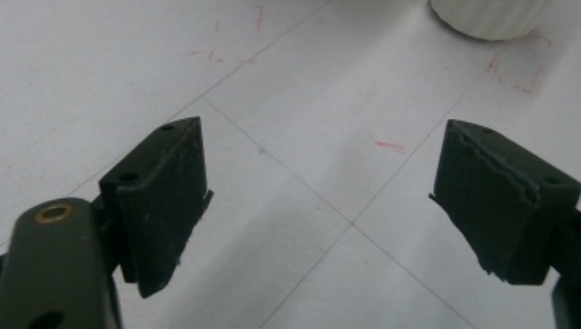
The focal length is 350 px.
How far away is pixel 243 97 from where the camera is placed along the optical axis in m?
0.17

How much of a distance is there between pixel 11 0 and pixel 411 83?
0.22 meters

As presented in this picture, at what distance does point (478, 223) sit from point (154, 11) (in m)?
0.19

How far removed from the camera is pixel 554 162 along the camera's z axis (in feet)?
0.50

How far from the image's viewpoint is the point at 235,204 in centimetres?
14.2

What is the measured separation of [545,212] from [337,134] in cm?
9.9

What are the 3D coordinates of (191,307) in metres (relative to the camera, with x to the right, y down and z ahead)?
(-0.036, 0.051, 0.123)

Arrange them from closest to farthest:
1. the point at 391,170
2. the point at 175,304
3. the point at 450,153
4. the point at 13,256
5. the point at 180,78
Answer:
the point at 13,256 < the point at 450,153 < the point at 175,304 < the point at 391,170 < the point at 180,78

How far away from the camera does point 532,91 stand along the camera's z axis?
0.17m

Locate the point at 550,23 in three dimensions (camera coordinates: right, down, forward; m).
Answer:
(0.148, -0.081, 0.194)

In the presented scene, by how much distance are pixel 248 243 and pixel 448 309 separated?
0.08 meters

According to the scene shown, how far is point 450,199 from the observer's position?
0.10m

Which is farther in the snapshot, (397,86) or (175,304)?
(397,86)

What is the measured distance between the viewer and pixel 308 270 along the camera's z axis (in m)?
0.13

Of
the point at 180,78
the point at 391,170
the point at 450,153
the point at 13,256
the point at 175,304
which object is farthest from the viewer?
the point at 180,78

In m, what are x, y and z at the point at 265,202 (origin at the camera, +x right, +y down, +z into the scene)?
(-0.010, 0.016, 0.143)

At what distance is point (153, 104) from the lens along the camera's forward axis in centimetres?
16.5

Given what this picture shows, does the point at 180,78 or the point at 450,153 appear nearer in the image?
the point at 450,153

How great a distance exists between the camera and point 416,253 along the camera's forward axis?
5.24 inches

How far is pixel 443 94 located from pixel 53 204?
0.543ft

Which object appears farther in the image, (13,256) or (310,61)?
(310,61)

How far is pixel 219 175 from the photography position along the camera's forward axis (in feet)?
0.49

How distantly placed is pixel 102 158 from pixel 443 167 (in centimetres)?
13.6
